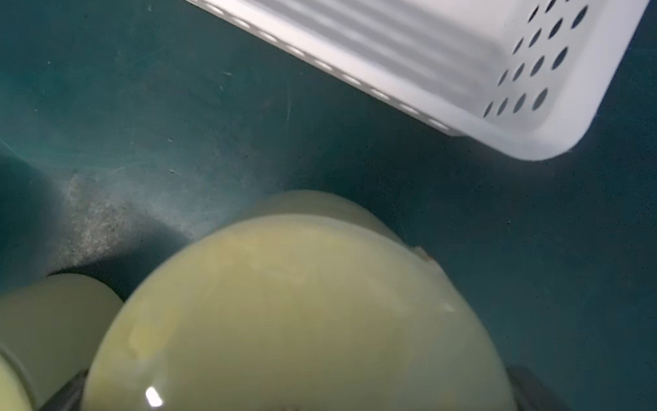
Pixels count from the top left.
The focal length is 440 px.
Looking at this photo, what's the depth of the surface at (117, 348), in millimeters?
79 mm.
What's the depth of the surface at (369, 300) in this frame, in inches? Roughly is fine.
3 in.
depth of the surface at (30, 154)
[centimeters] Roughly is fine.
23 cm.
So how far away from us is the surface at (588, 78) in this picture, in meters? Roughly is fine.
0.16 m.
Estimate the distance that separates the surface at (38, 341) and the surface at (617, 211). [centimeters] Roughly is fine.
27 cm.
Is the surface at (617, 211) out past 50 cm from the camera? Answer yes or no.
No.
